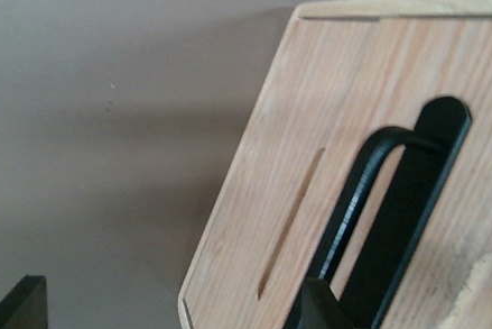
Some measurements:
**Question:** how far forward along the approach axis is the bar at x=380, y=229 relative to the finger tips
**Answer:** 39 mm

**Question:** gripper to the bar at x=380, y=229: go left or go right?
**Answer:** right

